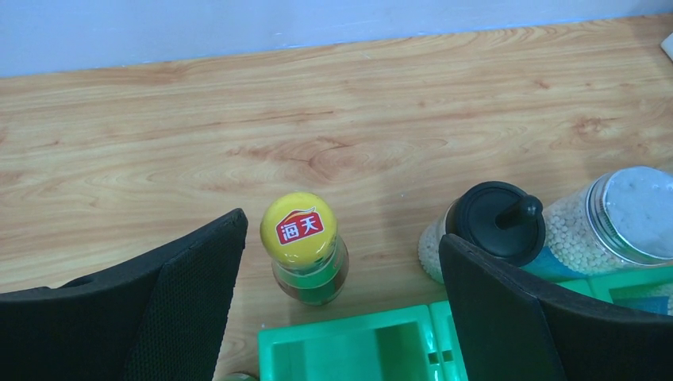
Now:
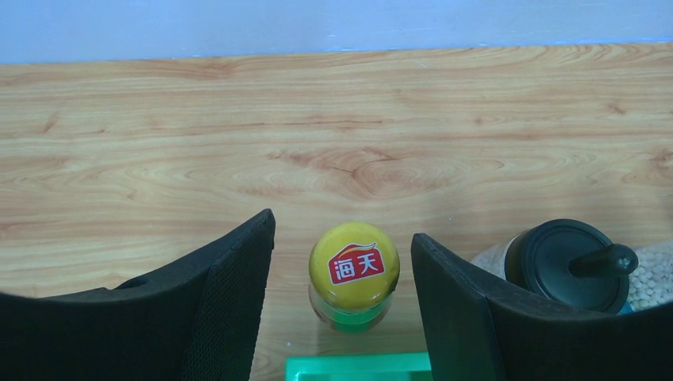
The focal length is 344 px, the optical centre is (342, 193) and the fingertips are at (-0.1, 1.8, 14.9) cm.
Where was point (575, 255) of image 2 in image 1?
[499, 210]
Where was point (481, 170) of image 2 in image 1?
[427, 148]
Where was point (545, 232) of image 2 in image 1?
[475, 195]
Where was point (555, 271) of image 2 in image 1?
[485, 226]
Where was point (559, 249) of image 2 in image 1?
[486, 207]
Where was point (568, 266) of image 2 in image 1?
[495, 221]
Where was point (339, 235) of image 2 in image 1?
[284, 204]
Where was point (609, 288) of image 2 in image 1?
[530, 235]
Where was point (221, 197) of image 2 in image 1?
[184, 196]
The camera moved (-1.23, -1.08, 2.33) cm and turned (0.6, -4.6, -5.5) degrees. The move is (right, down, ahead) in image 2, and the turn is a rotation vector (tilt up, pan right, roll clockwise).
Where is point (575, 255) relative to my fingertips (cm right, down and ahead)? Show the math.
Same point in image 1: (499, 210)
Lens distortion: small
Corrected for the turn = (499, 210) rotated by (-0.6, 4.6, 5.5) degrees = (531, 231)
Disparity in x = 531 - 575 = -44 px
Pixels from centre = 531 - 342 = 189 px
Depth = (focal length * move right - pixels from centre * move ahead) / disparity = (344 * (-1.23) - 189 * 2.33) / (-44) = (-423.12 - 440.37) / (-44) = -863.49 / (-44) = 19.6 cm
Right of the camera ≈ 13.5 cm
Down from the camera ≈ 3.5 cm
From the fingertips = (right, down, depth) - fingertips = (13.5, 3.5, 19.6) - (-0.1, 1.8, 14.9) = (13.6, 1.7, 4.7) cm
Is that point where the fingertips would close? no
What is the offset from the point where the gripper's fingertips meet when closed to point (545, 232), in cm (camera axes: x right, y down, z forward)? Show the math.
Same point in image 1: (475, 195)
Lens distortion: small
Corrected for the turn = (475, 195) rotated by (-0.6, 4.6, 5.5) degrees = (507, 213)
Disparity in x = 507 - 545 = -38 px
Pixels from centre = 507 - 342 = 165 px
Depth = (focal length * move right - pixels from centre * move ahead) / disparity = (344 * (-1.23) - 165 * 2.33) / (-38) = (-423.12 - 384.45) / (-38) = -807.57 / (-38) = 21.3 cm
Right of the camera ≈ 12.8 cm
Down from the camera ≈ 2.4 cm
From the fingertips = (right, down, depth) - fingertips = (12.8, 2.4, 21.3) - (-0.1, 1.8, 14.9) = (12.9, 0.6, 6.4) cm
Is that point where the fingertips would close? no
